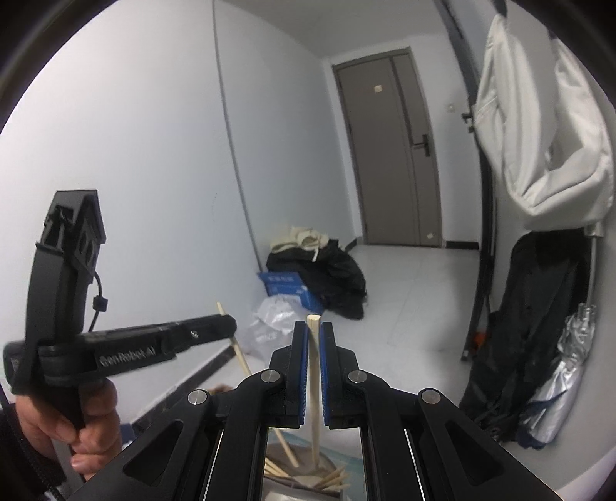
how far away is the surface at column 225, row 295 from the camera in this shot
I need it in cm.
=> 118 cm.
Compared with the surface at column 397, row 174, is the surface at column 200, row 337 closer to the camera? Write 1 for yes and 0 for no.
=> 1
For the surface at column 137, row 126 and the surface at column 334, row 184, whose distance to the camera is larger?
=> The surface at column 334, row 184.
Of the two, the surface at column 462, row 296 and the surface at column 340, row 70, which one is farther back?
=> The surface at column 340, row 70.
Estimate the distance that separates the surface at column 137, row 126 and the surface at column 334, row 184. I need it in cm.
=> 173 cm.
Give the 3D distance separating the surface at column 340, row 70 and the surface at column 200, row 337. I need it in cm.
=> 269 cm.
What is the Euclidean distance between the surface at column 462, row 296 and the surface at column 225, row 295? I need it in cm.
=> 144 cm.
